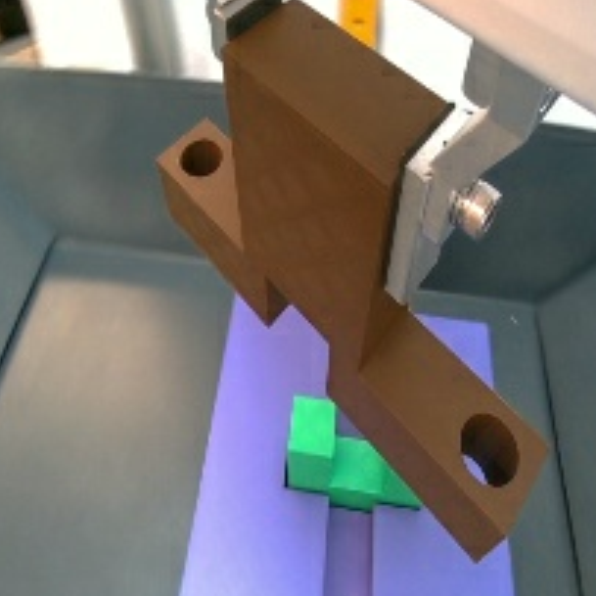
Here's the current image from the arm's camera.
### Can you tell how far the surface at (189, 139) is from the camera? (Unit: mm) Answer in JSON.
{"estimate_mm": 215}

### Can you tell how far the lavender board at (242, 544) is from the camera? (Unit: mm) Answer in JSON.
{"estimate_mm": 331}

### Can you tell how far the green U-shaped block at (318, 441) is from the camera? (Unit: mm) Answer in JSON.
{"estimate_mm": 307}

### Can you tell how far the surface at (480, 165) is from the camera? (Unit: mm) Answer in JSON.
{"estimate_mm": 99}

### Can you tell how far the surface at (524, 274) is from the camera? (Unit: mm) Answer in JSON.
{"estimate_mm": 463}

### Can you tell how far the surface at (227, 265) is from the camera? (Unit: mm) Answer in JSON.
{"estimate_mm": 207}

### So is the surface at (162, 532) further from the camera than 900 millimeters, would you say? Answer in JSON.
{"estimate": false}

